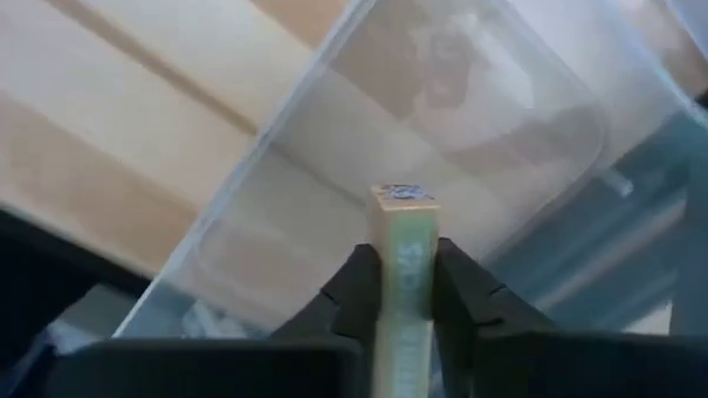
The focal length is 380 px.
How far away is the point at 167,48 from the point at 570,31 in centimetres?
15.0

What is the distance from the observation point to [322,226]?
185mm

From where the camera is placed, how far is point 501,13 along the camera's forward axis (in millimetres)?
137

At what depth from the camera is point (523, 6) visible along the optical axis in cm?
13.6

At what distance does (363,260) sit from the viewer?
3.70 inches

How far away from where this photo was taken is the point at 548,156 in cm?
16.9

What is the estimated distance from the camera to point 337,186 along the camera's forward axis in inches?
6.84

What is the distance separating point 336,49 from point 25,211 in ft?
0.532

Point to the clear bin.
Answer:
(465, 136)

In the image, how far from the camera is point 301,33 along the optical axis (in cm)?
13.8

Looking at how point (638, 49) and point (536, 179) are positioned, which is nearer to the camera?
point (638, 49)

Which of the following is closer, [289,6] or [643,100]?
[289,6]

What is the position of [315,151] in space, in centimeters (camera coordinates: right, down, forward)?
(-1.7, -2.0, 16.4)

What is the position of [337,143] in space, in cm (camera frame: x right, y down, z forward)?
(-0.7, -2.4, 16.2)

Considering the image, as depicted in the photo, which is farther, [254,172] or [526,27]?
[254,172]

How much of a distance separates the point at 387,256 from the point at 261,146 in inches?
3.60

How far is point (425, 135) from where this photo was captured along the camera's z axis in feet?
0.530

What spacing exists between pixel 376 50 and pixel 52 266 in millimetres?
189
